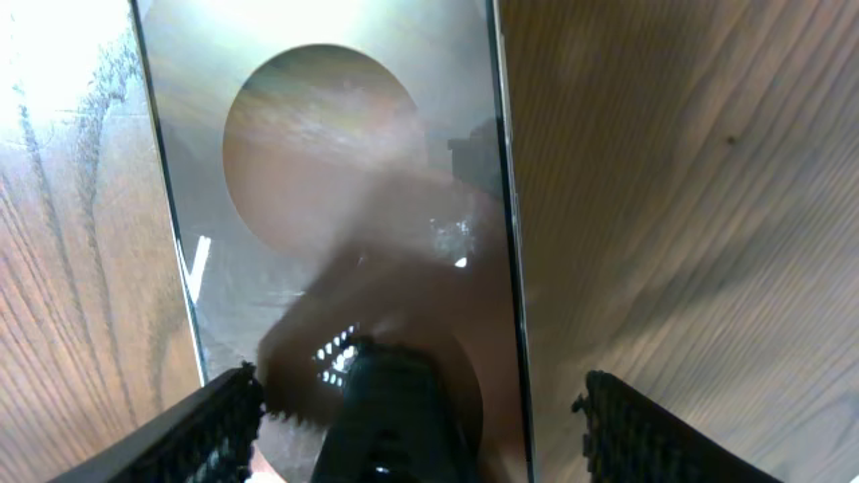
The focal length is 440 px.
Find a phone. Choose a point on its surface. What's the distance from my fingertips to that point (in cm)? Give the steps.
Where the fingertips would meet: at (428, 396), depth ≈ 9.5 cm
Phone: at (329, 105), depth ≈ 16.8 cm
Forward = object depth - fingertip depth = 16.8 - 9.5 = 7.3 cm
Right of the fingertips ≈ -3.9 cm
Down from the fingertips ≈ -8.7 cm
Distance = √(forward² + right² + down²) = √(7.3² + (-3.9)² + (-8.7)²) = 12.0 cm
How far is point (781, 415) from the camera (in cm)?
35.3
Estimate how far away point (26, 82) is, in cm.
15.3
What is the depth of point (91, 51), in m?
0.150
